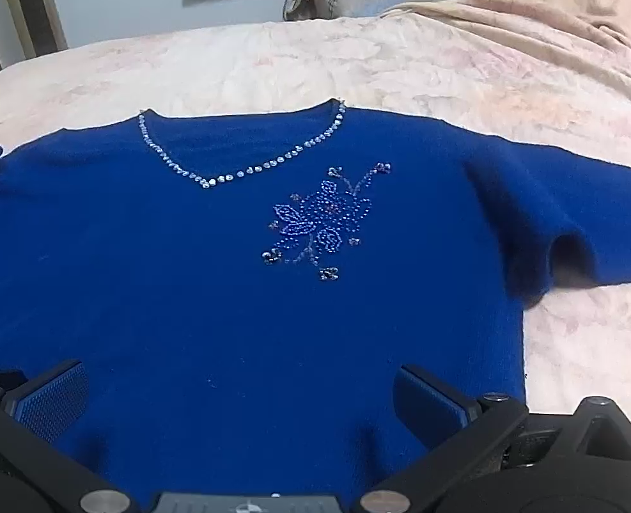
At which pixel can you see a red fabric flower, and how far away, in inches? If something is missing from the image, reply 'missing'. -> missing
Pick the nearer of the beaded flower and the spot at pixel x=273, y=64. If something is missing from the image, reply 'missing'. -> beaded flower
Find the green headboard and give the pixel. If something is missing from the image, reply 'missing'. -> missing
